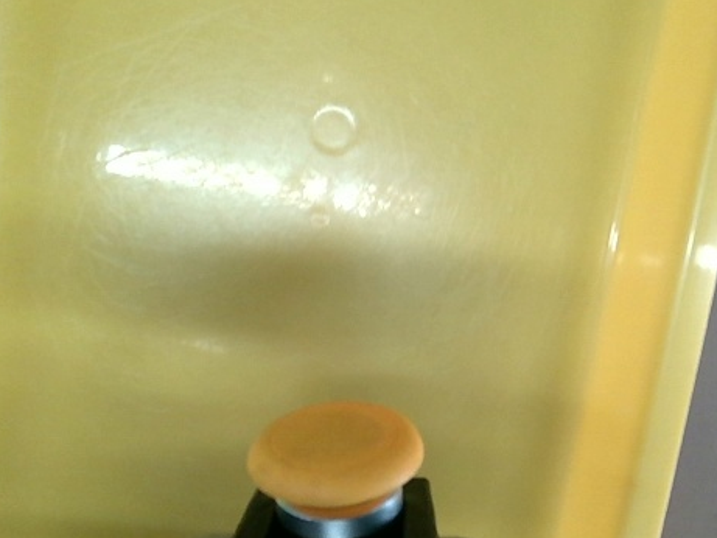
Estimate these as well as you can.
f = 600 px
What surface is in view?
The view is mostly a shiny, scuffed yellow plastic surface, like the inside of a bin or tray.
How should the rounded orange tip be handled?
Keep it clean and avoid scraping it against hard edges.
does the yellow-orange button at x=335, y=456 sit further than 3 inches away from the lens
Answer yes or no.
Yes
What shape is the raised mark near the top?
A small circle
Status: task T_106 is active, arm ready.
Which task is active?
T_106
